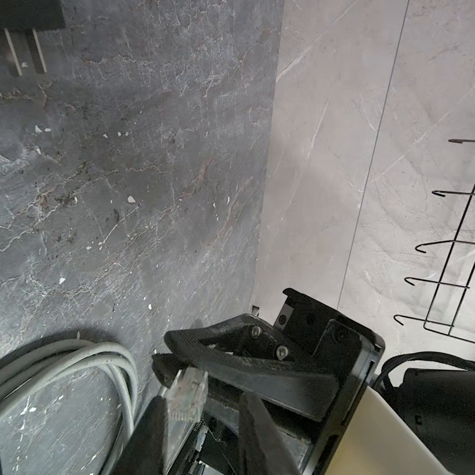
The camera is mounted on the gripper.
Would the gripper still be short of the switch at [187, 451] after advancing 10 centimeters in the direction it points?
yes
Required end-effector translation to the plug at [187, 396]? Answer in cm.
0.5 centimeters to the left, 0.0 centimeters up, 0.6 centimeters forward
how much left or right till im lined up with the switch at [187, 451]
Answer in cm.
2.2 centimeters to the left
